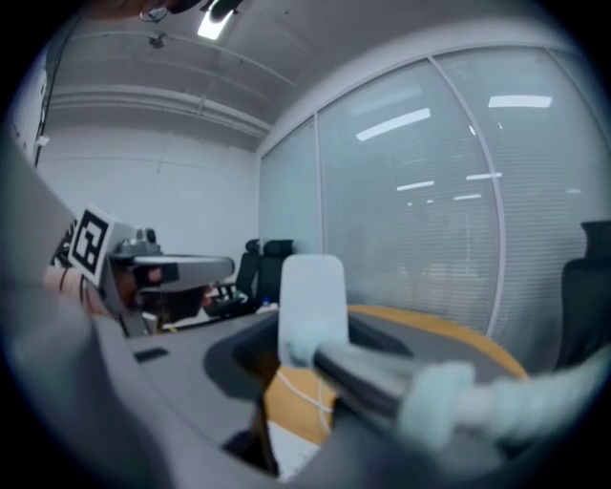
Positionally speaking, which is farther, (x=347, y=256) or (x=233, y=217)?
(x=233, y=217)

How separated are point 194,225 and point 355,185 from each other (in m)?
1.833

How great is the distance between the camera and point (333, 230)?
1.032m

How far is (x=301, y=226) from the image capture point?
1.279m

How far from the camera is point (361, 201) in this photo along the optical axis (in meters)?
0.871

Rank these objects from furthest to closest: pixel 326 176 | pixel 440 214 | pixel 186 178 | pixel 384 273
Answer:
pixel 186 178
pixel 326 176
pixel 384 273
pixel 440 214

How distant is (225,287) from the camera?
4.058 feet

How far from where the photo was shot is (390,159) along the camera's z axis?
717 mm

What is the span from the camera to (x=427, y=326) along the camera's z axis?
47.5cm

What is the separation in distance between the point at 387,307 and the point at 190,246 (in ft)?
6.747

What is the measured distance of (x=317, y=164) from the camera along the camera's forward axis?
112.1 centimetres

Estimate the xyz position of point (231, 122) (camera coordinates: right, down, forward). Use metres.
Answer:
(-1.002, -1.528, 1.414)

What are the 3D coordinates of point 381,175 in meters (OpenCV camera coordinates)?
(0.435, -0.395, 0.769)

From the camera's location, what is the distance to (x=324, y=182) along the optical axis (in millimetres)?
1089

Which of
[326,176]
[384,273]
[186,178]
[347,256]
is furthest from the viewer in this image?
[186,178]

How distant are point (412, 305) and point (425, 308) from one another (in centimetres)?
6.9

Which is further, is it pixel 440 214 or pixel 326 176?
pixel 326 176

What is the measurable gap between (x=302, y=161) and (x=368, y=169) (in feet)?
2.299

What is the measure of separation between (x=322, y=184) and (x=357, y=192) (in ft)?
1.071

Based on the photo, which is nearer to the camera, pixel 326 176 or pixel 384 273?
pixel 384 273

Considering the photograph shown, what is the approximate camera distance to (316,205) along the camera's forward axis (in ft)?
3.768

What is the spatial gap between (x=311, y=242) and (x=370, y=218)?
526mm

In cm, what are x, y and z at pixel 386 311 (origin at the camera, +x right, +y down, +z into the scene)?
(41.8, 38.5, 67.9)
